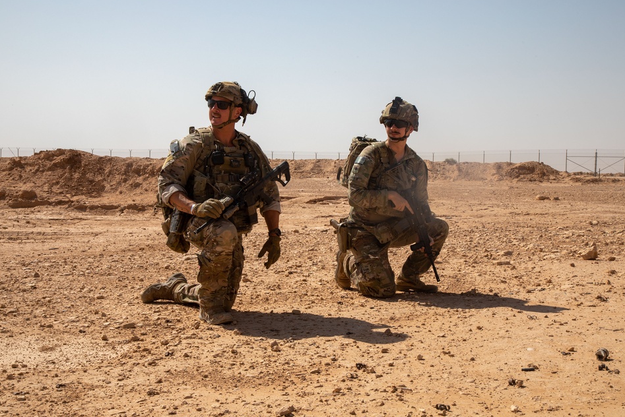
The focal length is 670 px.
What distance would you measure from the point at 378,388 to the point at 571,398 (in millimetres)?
1130

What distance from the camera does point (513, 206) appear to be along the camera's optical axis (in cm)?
1742

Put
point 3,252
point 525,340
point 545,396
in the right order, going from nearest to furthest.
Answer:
point 545,396
point 525,340
point 3,252

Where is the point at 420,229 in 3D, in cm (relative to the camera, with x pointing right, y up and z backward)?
(109, -21, -674)

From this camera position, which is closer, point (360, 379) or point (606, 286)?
point (360, 379)

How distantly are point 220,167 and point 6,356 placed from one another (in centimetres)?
230

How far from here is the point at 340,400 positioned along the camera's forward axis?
3993mm

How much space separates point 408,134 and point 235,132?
69.8 inches

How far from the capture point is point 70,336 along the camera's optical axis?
5.57 m

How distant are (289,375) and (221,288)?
165 cm

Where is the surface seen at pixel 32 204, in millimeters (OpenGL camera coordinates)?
(-7541, 97, -18041)

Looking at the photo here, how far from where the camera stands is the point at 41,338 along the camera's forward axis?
551 cm

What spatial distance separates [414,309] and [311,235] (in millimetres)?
4934

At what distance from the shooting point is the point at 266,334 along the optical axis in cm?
550

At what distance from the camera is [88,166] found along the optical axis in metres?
22.5

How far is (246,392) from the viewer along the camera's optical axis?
4195 millimetres

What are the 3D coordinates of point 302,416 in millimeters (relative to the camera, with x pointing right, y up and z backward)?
(-56, -1176, -3772)

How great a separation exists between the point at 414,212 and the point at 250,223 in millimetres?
1680

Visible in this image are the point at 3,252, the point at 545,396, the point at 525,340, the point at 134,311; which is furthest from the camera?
the point at 3,252

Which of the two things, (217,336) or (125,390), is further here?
(217,336)

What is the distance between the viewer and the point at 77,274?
806 cm

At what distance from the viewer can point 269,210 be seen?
246 inches

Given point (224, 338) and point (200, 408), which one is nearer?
point (200, 408)
